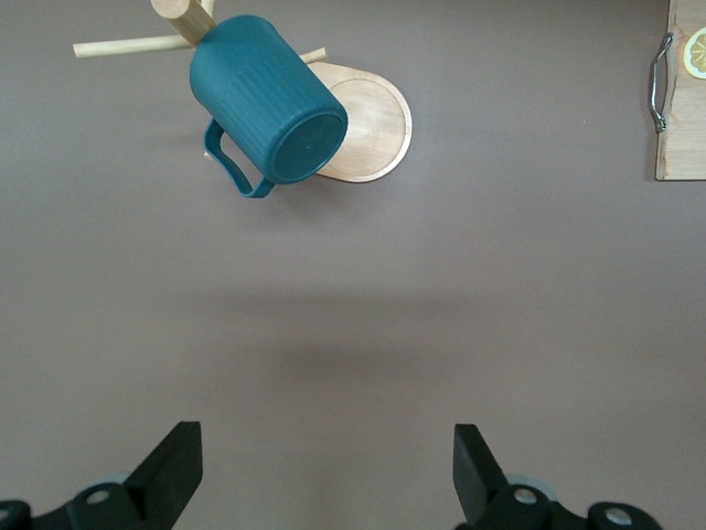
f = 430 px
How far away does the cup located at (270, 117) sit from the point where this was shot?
I'd estimate 28.0 cm.
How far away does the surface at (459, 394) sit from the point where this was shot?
I'd estimate 60.2 cm.
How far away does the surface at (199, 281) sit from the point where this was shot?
I'd estimate 58.1 cm.
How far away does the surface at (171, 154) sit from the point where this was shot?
I'd estimate 55.8 cm.
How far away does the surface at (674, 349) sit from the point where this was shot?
I'd estimate 59.2 cm.
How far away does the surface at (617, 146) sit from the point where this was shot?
I'd estimate 55.3 cm.
